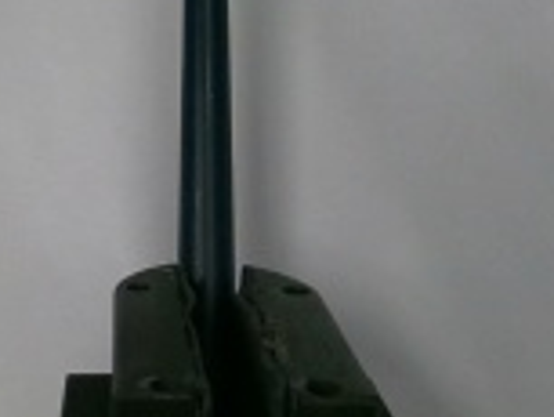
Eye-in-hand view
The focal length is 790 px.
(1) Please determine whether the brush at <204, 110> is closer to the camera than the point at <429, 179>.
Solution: Yes.
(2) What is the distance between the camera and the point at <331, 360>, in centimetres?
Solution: 8.0
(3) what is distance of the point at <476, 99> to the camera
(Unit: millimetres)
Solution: 137
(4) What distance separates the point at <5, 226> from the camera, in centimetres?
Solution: 12.9
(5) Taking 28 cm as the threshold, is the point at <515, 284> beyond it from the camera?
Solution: No.
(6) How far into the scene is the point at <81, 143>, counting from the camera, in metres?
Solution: 0.133
